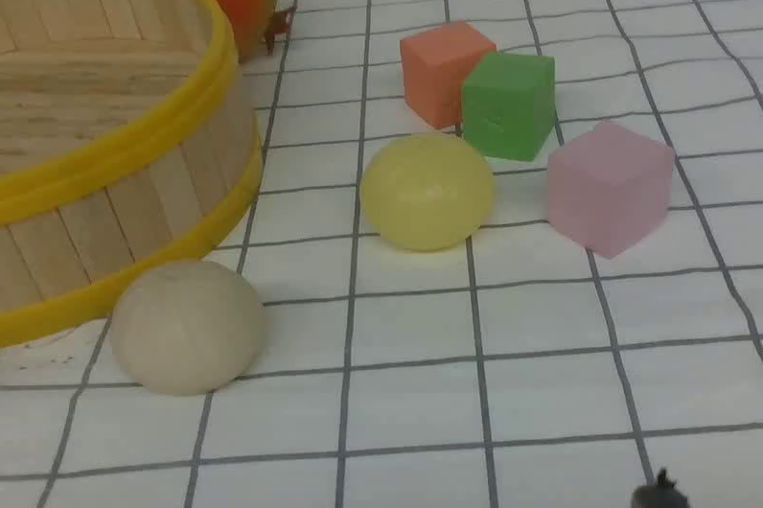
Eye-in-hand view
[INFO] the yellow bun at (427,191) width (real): 5.5 centimeters
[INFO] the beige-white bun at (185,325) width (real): 5.5 centimeters
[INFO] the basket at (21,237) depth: 31.8 centimeters
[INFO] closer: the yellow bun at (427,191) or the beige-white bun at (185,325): The beige-white bun
